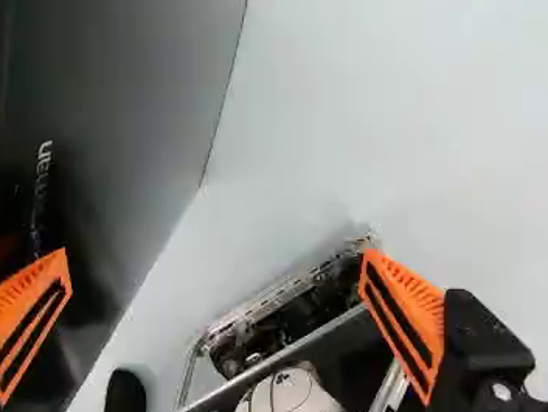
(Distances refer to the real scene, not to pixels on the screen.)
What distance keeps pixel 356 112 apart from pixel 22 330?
0.825 metres

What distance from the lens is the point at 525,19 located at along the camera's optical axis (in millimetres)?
808

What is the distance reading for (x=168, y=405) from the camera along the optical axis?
3.751ft

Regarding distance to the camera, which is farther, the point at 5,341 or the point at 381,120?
the point at 381,120

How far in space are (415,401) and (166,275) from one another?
2.229ft

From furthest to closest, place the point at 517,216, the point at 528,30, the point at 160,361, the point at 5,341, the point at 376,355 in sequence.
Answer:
the point at 160,361, the point at 517,216, the point at 528,30, the point at 376,355, the point at 5,341

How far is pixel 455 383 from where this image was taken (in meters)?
0.128

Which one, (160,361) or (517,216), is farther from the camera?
(160,361)

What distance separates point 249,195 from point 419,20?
0.525m

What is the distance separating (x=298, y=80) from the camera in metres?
0.840

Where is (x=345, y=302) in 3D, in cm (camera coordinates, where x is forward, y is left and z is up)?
(86.6, -14.9, -20.9)

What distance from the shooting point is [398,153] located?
0.895 metres

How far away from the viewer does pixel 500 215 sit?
0.942m

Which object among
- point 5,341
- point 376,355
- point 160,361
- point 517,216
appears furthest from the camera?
point 160,361

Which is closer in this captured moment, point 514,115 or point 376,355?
point 376,355

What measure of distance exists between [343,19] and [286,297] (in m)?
0.650

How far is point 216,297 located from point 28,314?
91.5cm

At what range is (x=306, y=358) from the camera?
2.306 ft

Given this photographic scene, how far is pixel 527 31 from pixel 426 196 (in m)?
0.385

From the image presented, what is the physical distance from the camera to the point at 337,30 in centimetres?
80.6

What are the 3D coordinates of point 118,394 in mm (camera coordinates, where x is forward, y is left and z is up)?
(1092, 464, -563)

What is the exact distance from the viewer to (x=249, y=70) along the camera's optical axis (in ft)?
2.726

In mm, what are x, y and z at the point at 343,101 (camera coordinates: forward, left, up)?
(857, -153, 233)
